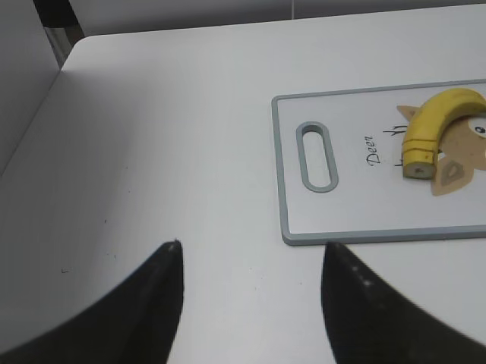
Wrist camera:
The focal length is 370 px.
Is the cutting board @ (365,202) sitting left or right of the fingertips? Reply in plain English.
With respect to the fingers, the cutting board is located on the right.

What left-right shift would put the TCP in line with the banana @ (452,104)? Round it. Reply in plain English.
Measured sideways from the fingers, the position of the banana is 0.23 meters to the right.

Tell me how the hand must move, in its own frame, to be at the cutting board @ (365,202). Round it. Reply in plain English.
The TCP reaches the cutting board @ (365,202) after a tool-frame translation of 0.12 meters to the right, 0.10 meters down and 0.26 meters forward.

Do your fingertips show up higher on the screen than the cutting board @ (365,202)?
No.

